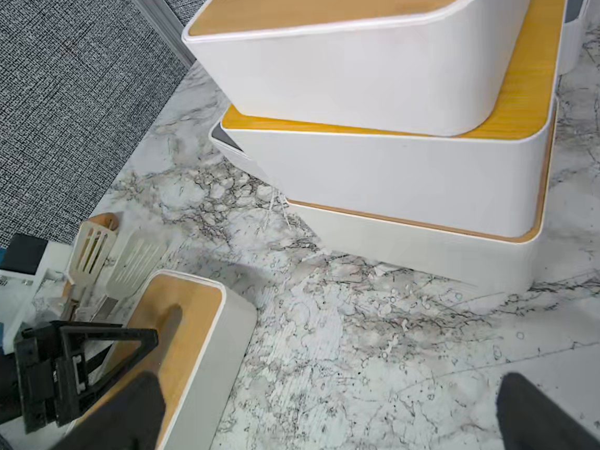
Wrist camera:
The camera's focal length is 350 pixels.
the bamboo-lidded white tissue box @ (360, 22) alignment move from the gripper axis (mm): right 10, up 84
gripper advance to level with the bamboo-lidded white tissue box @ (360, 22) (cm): 9
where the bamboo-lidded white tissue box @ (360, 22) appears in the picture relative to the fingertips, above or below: above
